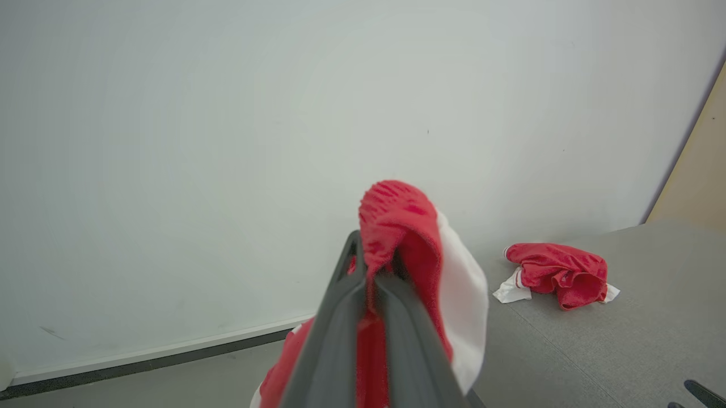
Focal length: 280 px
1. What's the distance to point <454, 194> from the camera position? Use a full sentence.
In this image, the depth of point <454, 194> is roughly 828 mm.
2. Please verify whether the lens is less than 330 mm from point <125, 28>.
No
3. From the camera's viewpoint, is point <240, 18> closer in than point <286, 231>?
Yes
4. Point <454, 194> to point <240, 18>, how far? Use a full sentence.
As the crow flies, point <454, 194> to point <240, 18> is 664 mm.
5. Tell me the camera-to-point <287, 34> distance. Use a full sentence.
Relative to the camera, point <287, 34> sits at a depth of 509 mm.
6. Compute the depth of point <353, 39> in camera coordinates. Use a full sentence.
Along the camera's viewing axis, point <353, 39> is 555 mm out.
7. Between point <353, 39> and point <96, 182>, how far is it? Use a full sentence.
Point <353, 39> lies at a distance from point <96, 182> of about 559 mm.
